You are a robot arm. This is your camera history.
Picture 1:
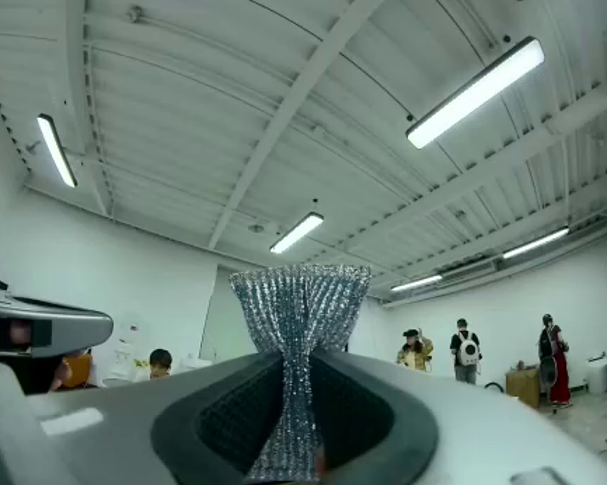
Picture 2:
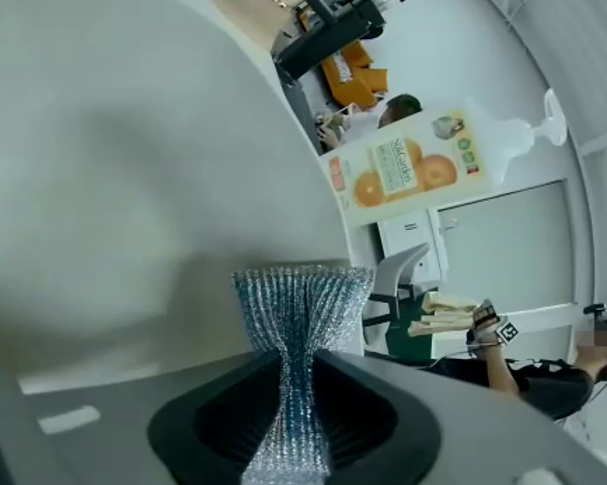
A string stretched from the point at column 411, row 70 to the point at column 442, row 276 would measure 8.6 ft.
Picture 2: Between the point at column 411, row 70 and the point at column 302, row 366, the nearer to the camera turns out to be the point at column 302, row 366.
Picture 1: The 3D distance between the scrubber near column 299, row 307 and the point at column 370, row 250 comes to 12.2 ft.
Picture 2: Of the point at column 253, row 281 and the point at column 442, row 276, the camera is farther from the point at column 442, row 276.
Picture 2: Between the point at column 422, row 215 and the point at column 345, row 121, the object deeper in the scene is the point at column 422, row 215.
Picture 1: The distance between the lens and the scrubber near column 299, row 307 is 0.3 ft.
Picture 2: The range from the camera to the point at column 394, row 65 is 7.4 ft.
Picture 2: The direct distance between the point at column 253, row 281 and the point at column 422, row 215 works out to 7.9 ft.
